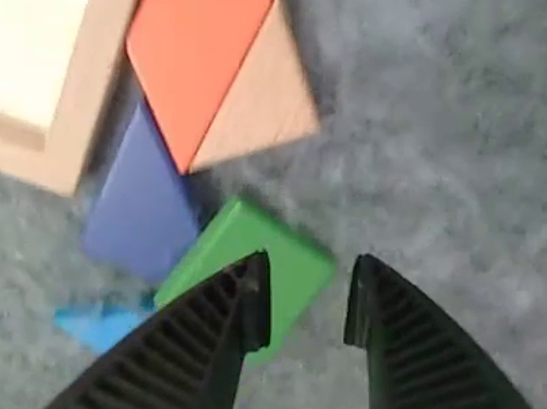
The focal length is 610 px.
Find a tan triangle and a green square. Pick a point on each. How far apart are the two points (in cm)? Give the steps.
Tan triangle: at (266, 108), depth ≈ 14.4 cm
Green square: at (284, 247), depth ≈ 15.8 cm
Difference across the image ≈ 3.5 cm
Depth difference = 15.8 - 14.4 = 1.4 cm
Distance = sqrt(difference across the image^2 + depth difference^2) = sqrt(3.5^2 + 1.4^2) = 3.8 cm
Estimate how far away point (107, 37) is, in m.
0.136
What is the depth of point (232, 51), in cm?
13.9
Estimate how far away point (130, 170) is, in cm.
15.1
